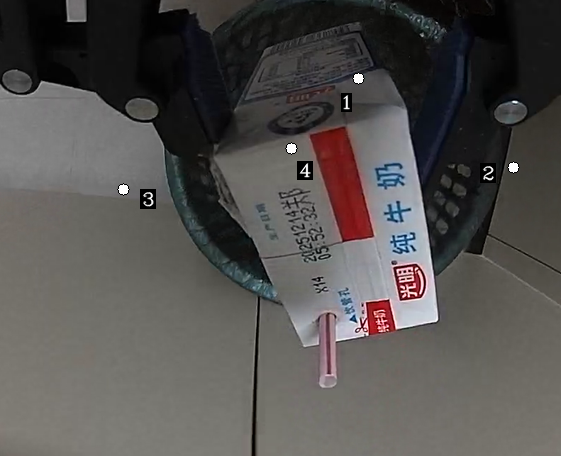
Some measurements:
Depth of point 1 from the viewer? 10.1 cm
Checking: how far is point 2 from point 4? 81.1 cm
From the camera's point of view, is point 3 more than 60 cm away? yep
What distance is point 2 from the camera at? 75.7 cm
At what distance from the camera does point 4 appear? 8.6 cm
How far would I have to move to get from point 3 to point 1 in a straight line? 83.3 cm
